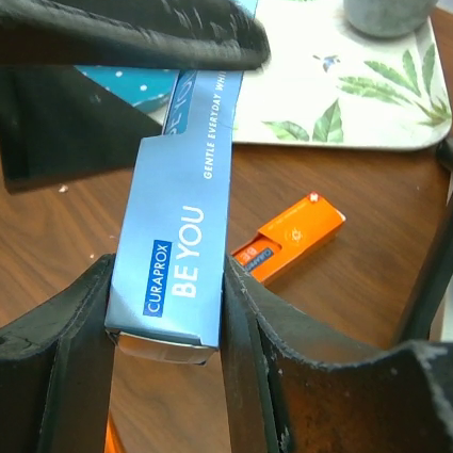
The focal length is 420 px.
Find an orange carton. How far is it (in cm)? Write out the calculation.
Position in the image: (303, 227)
Edges: (275, 217), (302, 255)
Span in the image = √((302 - 275)² + (255 - 217)²) = 47 px
Real span ≈ 3.8 cm
Depth = focal length × real span / span in the image = 420 × 3.8 / 47 = 34.0 cm
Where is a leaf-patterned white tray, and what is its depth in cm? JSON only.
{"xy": [336, 87], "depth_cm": 45.2}
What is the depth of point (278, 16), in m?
0.522
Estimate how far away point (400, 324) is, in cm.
29.5
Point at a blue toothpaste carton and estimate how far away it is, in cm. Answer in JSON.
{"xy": [163, 317], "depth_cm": 11.3}
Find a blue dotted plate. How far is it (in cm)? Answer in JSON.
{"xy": [144, 89], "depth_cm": 47.0}
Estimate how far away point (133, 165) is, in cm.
18.3
